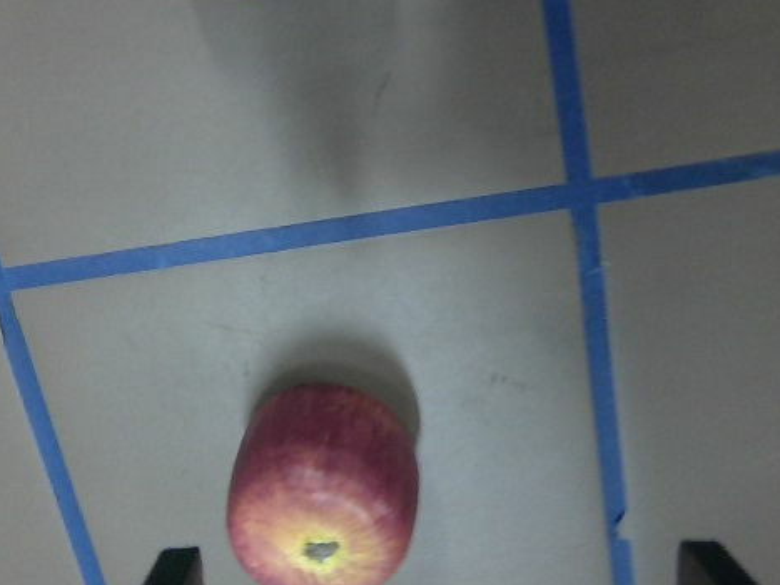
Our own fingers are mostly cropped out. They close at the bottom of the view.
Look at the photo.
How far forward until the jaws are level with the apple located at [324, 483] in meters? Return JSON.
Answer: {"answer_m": 0.108}
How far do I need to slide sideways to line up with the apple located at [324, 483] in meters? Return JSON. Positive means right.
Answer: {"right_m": -0.031}
